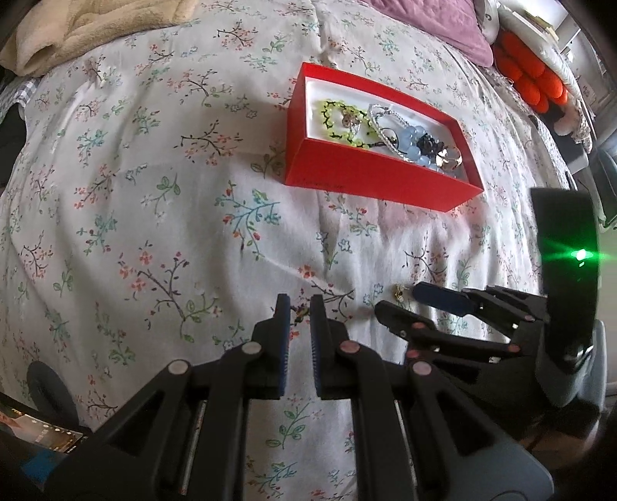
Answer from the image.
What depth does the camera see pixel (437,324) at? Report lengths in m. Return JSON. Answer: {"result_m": 0.180}
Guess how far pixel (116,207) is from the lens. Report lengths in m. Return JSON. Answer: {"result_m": 0.149}
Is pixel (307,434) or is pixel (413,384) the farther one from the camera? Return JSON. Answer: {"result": "pixel (307,434)"}
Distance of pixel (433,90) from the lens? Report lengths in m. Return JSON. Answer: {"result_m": 0.280}
